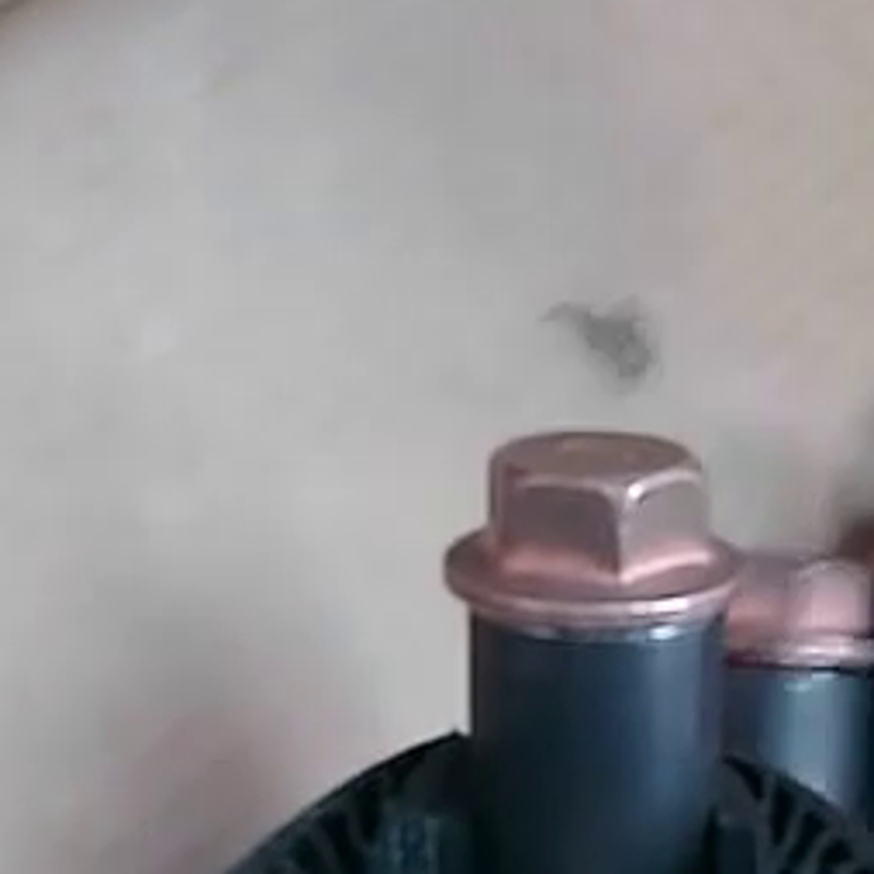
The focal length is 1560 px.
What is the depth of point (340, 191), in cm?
16.7
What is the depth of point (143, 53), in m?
0.160
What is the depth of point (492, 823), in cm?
11.7
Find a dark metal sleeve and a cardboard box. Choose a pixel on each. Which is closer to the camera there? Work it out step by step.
Dark metal sleeve: pixel (595, 730), depth ≈ 11.3 cm
Cardboard box: pixel (67, 274), depth ≈ 15.4 cm
Depths: 11.3 < 15.4
Closer to the camera: dark metal sleeve
